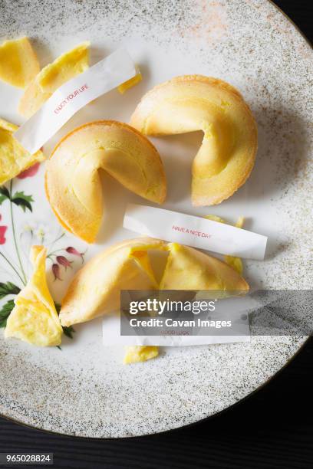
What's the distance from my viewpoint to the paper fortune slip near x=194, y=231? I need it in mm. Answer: Approximately 338 millimetres.
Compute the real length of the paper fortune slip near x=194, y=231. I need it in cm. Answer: Approximately 7.1 centimetres.
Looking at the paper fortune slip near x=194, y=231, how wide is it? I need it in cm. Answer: Approximately 1.4 centimetres.
